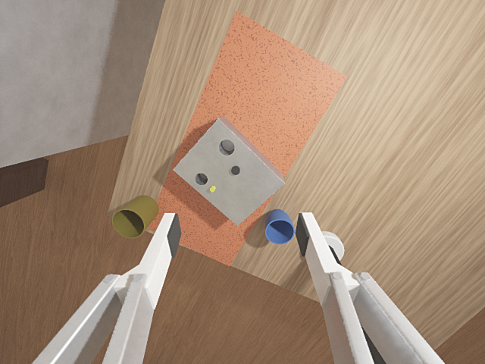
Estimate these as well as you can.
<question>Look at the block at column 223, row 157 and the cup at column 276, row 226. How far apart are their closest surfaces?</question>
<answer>0.041 m</answer>
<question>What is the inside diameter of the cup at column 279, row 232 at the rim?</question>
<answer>0.055 m</answer>
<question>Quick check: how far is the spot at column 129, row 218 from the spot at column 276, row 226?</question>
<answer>0.335 m</answer>
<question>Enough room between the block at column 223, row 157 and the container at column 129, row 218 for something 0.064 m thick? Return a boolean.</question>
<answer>True</answer>
